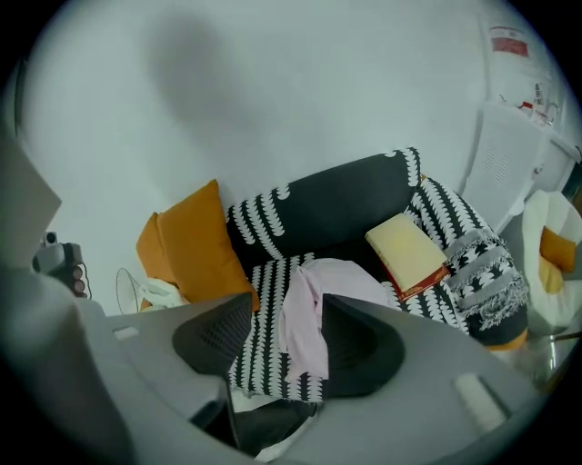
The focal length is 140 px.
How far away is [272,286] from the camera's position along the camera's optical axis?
58.3 cm

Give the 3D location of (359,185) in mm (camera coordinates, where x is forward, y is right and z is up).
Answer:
(456, 255, 167)

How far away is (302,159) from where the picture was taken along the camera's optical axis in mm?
455

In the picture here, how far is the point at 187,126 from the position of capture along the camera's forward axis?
0.34m

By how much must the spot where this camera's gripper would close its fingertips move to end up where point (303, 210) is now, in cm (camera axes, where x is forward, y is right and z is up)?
(42.0, 5.9, 13.5)

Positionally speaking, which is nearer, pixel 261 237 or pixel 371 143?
pixel 371 143

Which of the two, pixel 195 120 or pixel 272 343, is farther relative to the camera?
pixel 272 343

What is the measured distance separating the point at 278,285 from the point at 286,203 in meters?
0.35

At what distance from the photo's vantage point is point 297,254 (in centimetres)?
65.5

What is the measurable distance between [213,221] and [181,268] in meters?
0.28

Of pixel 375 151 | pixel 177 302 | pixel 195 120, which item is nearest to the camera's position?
pixel 195 120

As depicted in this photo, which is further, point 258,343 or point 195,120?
point 258,343

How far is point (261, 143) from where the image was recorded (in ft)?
1.36

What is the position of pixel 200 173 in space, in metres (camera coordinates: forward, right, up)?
(0.460, -0.349, 0.226)

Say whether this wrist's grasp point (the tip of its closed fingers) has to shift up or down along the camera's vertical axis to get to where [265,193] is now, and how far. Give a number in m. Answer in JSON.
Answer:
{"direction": "up", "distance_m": 0.202}

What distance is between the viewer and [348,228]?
21.77 inches

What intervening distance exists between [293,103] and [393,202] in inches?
19.61

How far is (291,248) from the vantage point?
620 millimetres

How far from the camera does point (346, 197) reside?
1.592 ft

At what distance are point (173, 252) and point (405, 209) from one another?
3.296 feet

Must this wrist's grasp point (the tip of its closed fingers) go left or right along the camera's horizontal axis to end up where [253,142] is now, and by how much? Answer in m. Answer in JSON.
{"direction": "left", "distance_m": 0.116}

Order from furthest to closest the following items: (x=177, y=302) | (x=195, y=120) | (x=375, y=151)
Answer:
(x=177, y=302) > (x=375, y=151) > (x=195, y=120)

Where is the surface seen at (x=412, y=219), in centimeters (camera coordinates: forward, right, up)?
(43.6, 48.4, 4.8)

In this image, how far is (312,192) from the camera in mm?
494

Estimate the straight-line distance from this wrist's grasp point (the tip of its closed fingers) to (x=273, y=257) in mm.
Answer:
561

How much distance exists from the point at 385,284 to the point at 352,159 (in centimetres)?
47.2
